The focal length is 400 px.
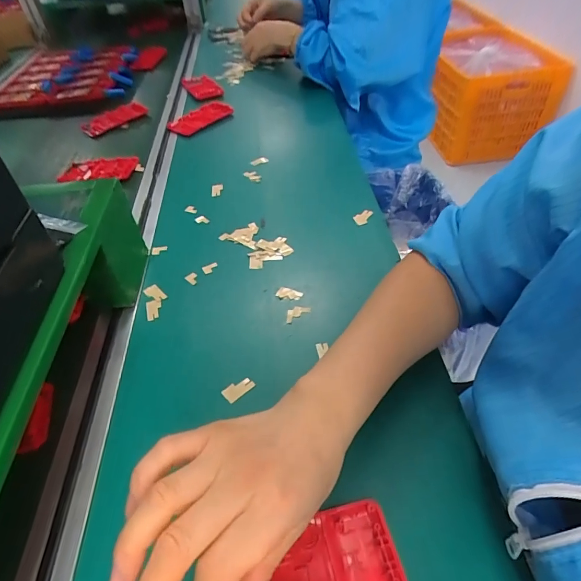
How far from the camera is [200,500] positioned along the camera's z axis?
0.622ft

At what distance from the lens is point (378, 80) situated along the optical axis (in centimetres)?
78.8

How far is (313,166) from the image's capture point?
2.903ft

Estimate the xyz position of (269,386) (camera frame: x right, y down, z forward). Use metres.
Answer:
(-0.057, 0.264, 1.097)

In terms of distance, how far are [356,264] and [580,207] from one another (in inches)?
31.10

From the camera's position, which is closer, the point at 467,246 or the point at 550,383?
the point at 550,383

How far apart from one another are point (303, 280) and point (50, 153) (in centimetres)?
65.2

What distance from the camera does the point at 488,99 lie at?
5.156 ft

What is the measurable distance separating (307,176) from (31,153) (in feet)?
2.07

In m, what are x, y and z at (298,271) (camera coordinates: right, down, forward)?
(0.020, -0.045, 0.975)

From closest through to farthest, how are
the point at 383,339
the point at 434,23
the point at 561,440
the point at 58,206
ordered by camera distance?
the point at 561,440
the point at 383,339
the point at 58,206
the point at 434,23

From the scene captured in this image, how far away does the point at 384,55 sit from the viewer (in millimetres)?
742

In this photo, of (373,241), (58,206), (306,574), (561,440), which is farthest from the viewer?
(373,241)

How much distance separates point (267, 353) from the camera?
1.04 meters

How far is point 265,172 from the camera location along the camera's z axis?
83.0 cm

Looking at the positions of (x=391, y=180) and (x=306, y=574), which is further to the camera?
(x=391, y=180)

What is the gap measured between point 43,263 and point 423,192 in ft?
2.40

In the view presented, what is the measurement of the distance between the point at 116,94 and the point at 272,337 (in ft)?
2.14

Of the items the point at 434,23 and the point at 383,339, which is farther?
the point at 434,23

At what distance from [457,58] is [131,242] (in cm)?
198.7

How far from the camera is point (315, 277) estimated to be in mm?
992

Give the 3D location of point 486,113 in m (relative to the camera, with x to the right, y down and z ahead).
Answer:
(0.783, -0.708, 1.590)

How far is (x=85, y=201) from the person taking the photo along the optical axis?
39.2cm
